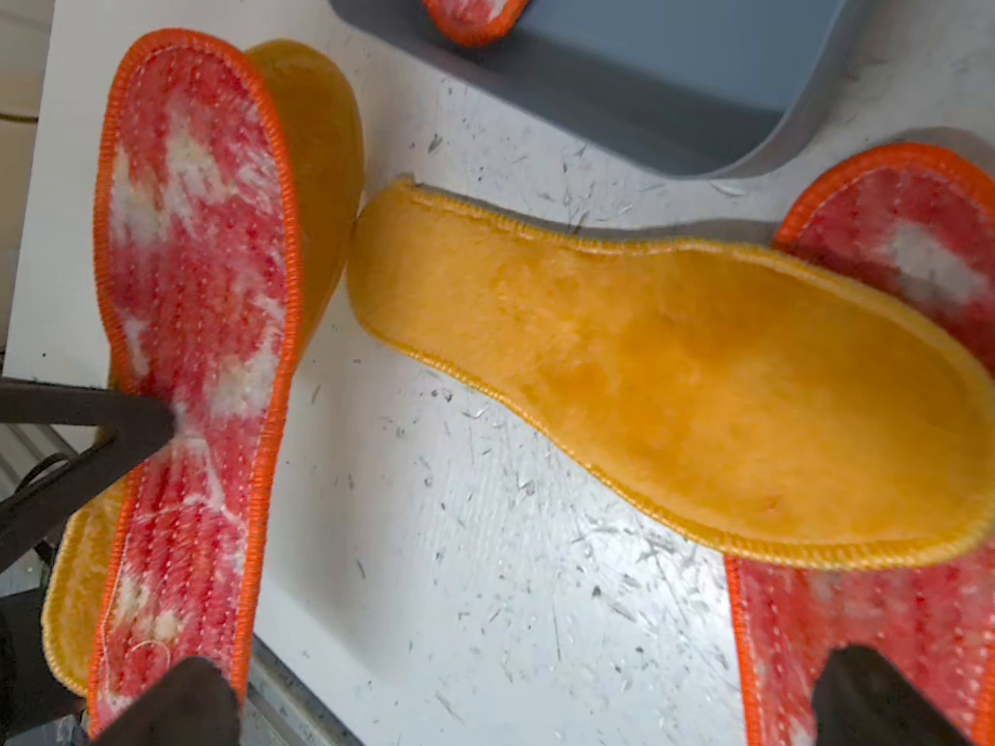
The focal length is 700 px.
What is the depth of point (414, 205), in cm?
27.0
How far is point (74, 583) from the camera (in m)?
0.25
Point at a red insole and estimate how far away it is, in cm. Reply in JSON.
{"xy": [906, 222], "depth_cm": 17.3}
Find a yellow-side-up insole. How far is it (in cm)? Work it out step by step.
Location: (768, 404)
Edge pixels: (631, 501), (727, 243)
Size in pixels = sqrt((727 - 631)^2 + (501 - 243)^2) = 275 px
Actual size: about 7.5 cm
Depth = focal length * actual size / size in pixels = 700 * 7.5 / 275 = 19.1 cm
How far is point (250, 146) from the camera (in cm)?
21.8
